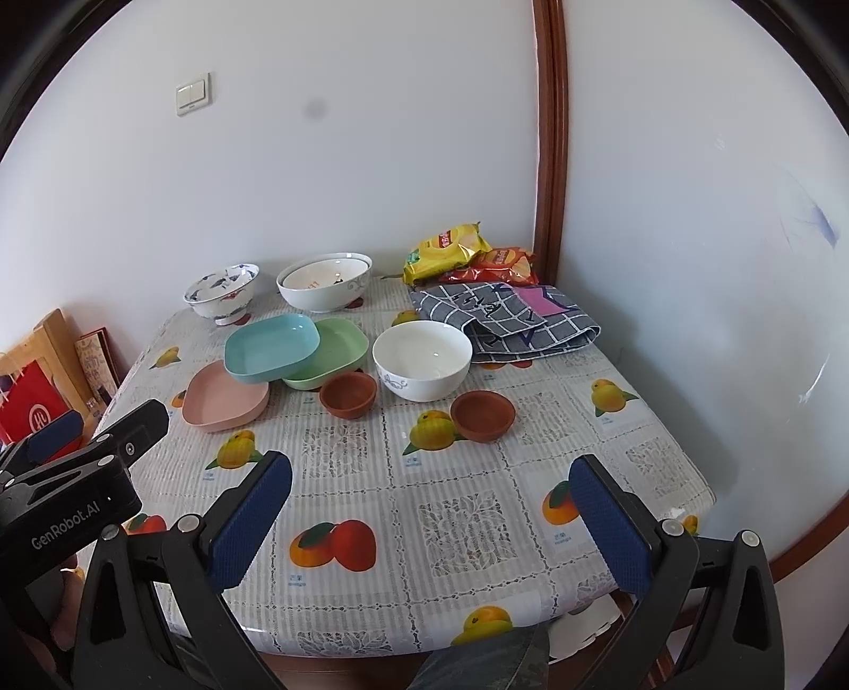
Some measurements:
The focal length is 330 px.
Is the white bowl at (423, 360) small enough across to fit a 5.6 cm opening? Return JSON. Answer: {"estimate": false}
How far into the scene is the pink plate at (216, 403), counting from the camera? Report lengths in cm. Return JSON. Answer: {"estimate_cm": 40}
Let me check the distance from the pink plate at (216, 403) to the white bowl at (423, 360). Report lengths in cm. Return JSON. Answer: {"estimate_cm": 31}
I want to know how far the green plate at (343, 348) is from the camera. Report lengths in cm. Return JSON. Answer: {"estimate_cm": 50}
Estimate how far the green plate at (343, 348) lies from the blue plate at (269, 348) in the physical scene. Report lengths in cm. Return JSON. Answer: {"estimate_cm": 12}
